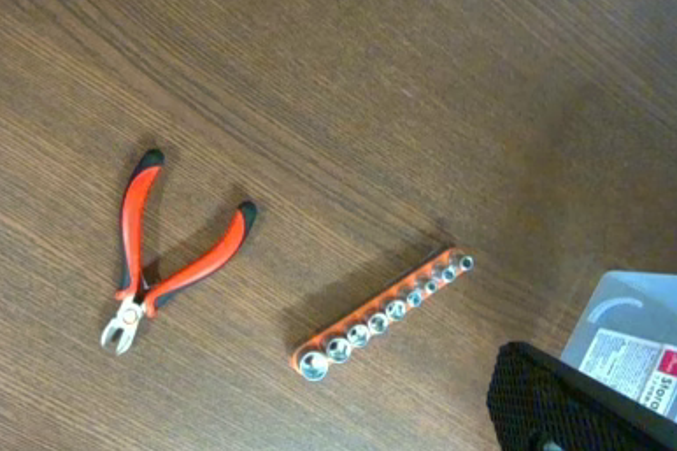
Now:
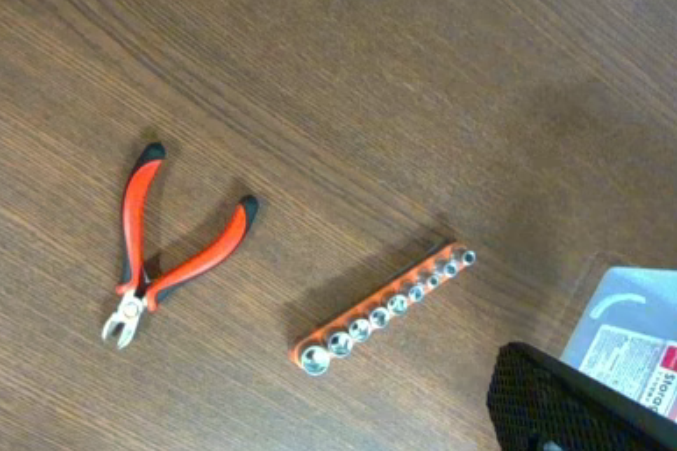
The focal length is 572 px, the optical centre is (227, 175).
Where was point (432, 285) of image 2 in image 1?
[430, 290]
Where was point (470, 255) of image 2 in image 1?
[468, 260]
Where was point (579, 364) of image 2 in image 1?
[578, 366]
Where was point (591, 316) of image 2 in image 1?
[589, 320]
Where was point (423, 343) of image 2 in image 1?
[422, 348]
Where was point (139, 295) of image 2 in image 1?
[138, 301]
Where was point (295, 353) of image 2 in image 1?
[294, 359]
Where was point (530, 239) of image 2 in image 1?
[528, 244]
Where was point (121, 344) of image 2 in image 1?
[120, 350]
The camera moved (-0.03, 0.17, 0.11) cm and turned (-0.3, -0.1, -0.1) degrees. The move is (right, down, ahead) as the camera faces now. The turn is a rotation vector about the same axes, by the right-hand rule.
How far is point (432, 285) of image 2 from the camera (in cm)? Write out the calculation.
Match in image 1: (430, 290)
Lens distortion: small
With the camera's turn undone = (430, 290) rotated by (0.3, 0.1, 0.1) degrees = (431, 287)
Parallax in y = 287 - 285 = 2 px, too small to triangulate
Depth: about 33.1 cm
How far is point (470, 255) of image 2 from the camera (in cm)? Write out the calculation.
Match in image 1: (468, 260)
Lens distortion: small
With the camera's turn undone = (468, 260) rotated by (0.3, 0.1, 0.1) degrees = (469, 257)
Parallax in y = 257 - 255 = 2 px, too small to triangulate
Depth: about 33.5 cm
